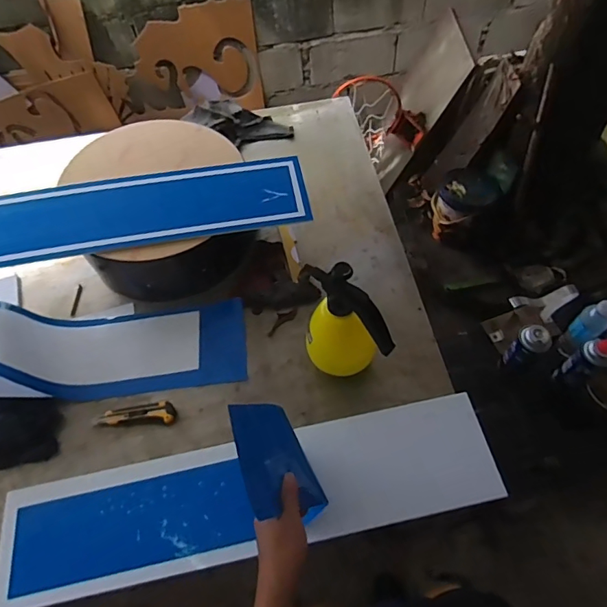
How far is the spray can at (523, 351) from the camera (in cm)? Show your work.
Opposite edges: (544, 326), (509, 370)
Real span ≈ 12.8 cm
Span in pixels = √((544 - 509)² + (370 - 326)²) = 56 px
Focal length ≈ 460 px
Distance = focal length × real span / span in pixels = 460 × 12.8 / 56 = 105.1 cm
